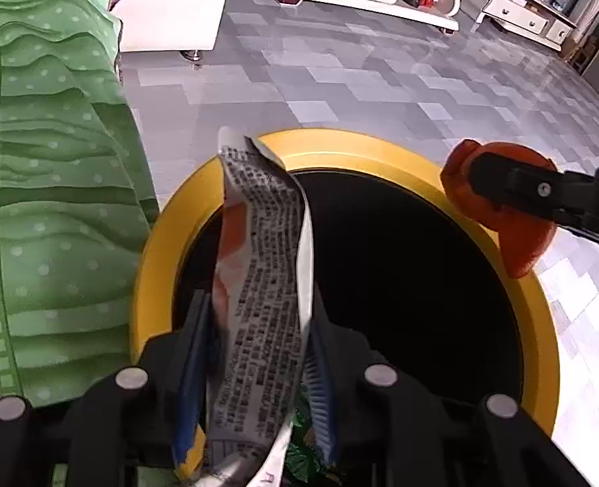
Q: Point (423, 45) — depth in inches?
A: approx. 77.3 in
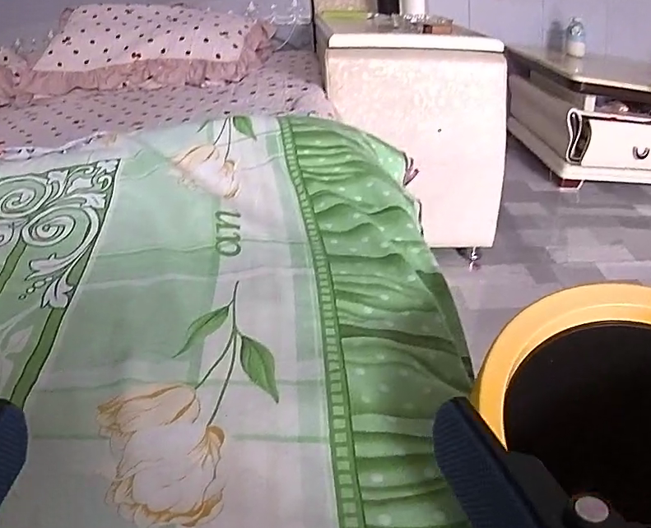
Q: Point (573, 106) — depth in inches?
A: approx. 68.1 in
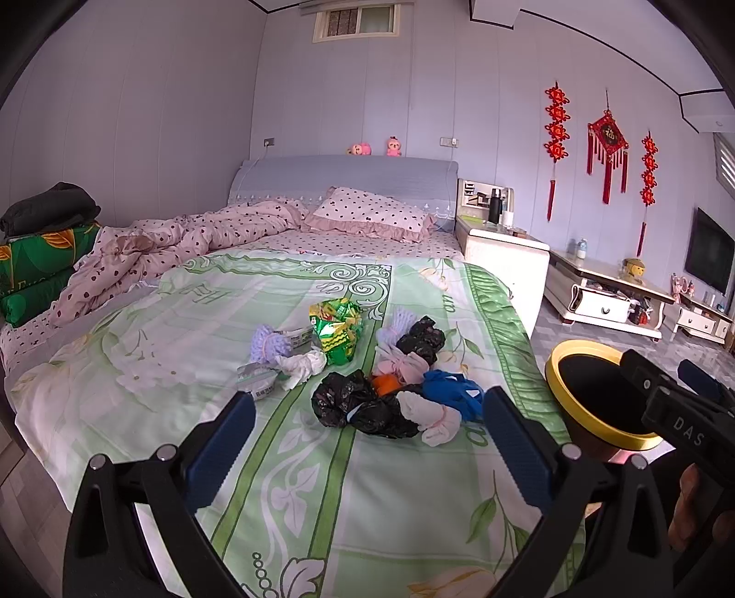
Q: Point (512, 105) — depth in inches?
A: approx. 68.3 in
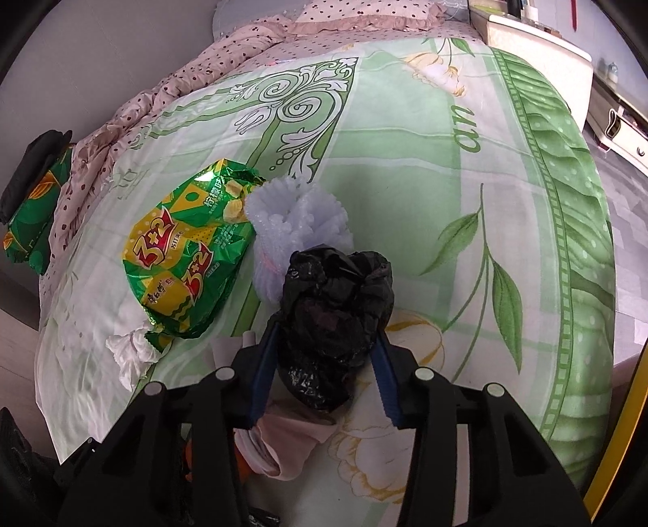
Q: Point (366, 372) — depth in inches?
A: approx. 5.0 in
